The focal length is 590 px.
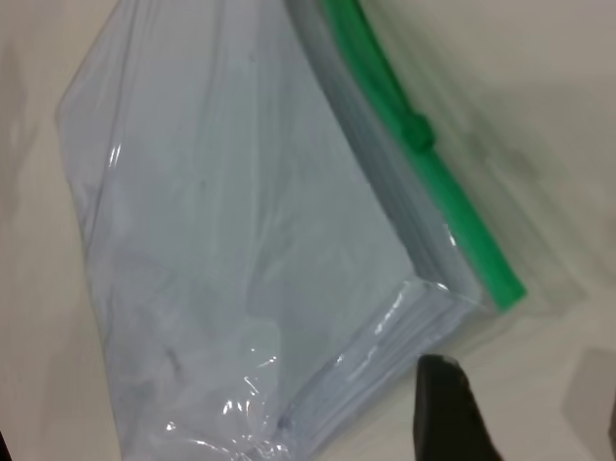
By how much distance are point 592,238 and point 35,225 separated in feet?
1.277

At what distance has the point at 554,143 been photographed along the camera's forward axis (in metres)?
0.175

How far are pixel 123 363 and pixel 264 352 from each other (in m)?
0.116

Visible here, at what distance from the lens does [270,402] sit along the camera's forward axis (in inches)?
9.58

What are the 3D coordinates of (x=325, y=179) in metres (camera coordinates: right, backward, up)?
(0.007, -0.237, 0.021)

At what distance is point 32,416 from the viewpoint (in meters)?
0.402

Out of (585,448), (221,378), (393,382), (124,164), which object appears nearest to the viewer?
(585,448)

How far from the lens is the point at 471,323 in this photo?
186mm

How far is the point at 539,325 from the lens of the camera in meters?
0.172

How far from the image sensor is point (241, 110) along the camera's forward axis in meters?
0.280

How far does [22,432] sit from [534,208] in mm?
381

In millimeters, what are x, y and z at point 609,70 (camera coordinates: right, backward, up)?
(84, -167, 45)

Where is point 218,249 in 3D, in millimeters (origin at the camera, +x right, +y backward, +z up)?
(-43, -280, -9)

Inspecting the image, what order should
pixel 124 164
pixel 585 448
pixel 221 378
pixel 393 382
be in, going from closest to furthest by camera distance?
pixel 585 448, pixel 393 382, pixel 221 378, pixel 124 164

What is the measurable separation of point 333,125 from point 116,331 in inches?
7.29

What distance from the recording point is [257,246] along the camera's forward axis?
261mm

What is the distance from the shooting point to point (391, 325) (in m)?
0.206

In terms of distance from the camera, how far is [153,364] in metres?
0.307

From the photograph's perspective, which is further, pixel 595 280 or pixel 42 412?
pixel 42 412

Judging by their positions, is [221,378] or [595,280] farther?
[221,378]

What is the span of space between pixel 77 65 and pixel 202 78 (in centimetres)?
15.9

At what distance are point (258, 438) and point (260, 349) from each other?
0.117 feet

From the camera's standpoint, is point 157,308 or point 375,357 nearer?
point 375,357
